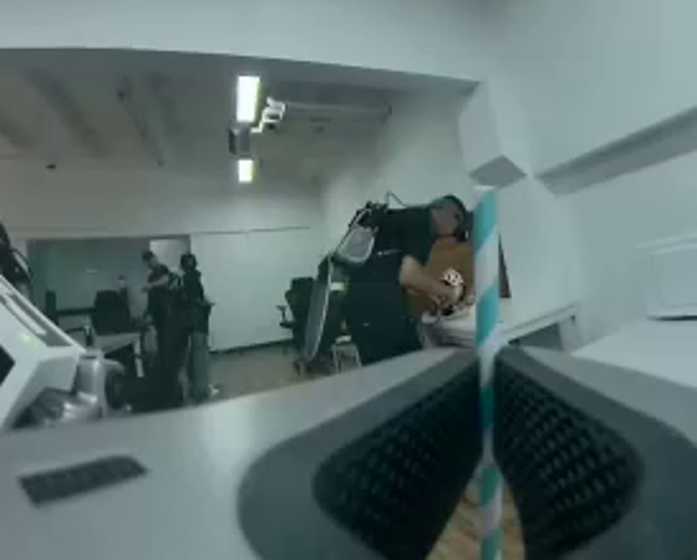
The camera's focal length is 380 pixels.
Query: Work out how far the striped straw near x=487, y=253 is from the camera's viewpoint. Report lengths in m.
Result: Approximately 0.11 meters
Query: The surface at x=487, y=14: less than 1 meter from camera? Return a boolean.
Result: False
Query: is the surface at x=293, y=143 nearer to camera compared to the surface at x=204, y=49
Return a boolean.
Result: False
Query: What's the front-to-back distance from the surface at x=451, y=90 to the surface at x=136, y=250, relative to the camera, in m?
Result: Approximately 4.26 meters
Query: how far is it the surface at x=293, y=143 to the striped straw near x=487, y=253
Report lengths in m.
Result: Approximately 5.82 meters
Query: How far away from the viewer does the surface at x=337, y=204 sit, in m?
Result: Approximately 6.36 meters
Query: Between the surface at x=204, y=49 and the surface at x=337, y=204, how far is it, in m?
Result: Approximately 4.76 meters
